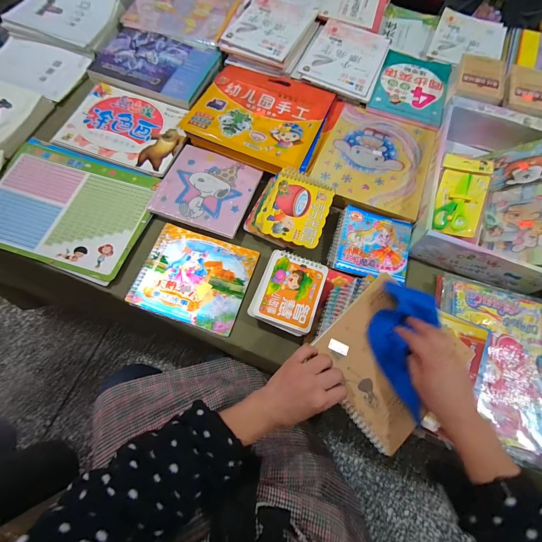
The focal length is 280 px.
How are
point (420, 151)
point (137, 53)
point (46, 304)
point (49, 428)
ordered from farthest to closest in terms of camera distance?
point (46, 304) → point (49, 428) → point (137, 53) → point (420, 151)

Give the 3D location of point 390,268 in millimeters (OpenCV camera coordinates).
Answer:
(243, -6, 568)

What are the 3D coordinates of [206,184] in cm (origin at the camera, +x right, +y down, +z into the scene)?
(-14.3, -19.2, 62.6)

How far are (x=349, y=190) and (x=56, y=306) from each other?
112.4cm

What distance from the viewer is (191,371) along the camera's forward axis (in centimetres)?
55.8

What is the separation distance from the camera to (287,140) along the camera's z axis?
641mm

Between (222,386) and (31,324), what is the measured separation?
943 millimetres

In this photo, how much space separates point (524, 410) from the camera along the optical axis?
0.458m

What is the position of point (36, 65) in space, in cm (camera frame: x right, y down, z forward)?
(-80.6, -70.4, 96.5)

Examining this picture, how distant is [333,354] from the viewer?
0.429 metres

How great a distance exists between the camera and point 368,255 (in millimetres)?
577

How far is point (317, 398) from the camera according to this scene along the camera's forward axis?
35.5cm

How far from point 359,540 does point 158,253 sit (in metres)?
0.575

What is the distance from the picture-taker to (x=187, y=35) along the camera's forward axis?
0.789 meters

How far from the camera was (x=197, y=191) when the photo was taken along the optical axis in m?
0.616

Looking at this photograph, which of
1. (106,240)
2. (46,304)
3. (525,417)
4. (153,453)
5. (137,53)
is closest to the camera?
(153,453)

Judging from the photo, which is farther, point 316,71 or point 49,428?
point 49,428

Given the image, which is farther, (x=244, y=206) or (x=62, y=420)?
(x=62, y=420)

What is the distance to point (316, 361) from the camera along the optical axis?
0.379 meters

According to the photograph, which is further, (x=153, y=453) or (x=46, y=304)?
(x=46, y=304)

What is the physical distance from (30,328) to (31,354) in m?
0.094

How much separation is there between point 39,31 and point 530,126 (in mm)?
1255

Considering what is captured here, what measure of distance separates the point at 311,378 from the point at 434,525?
0.915 meters
